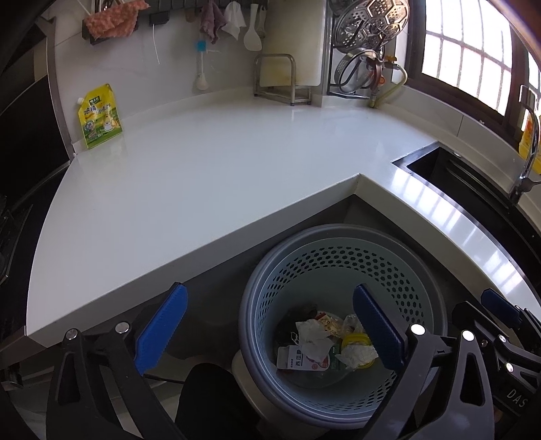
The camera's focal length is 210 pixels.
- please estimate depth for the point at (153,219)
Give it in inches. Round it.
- 8 inches.
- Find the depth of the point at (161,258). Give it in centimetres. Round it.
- 16 centimetres.
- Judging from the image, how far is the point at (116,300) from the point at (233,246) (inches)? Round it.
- 5 inches.
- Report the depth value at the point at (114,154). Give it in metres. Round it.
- 0.34 metres.
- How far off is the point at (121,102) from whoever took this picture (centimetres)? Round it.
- 42 centimetres.
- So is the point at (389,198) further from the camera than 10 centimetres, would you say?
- Yes.
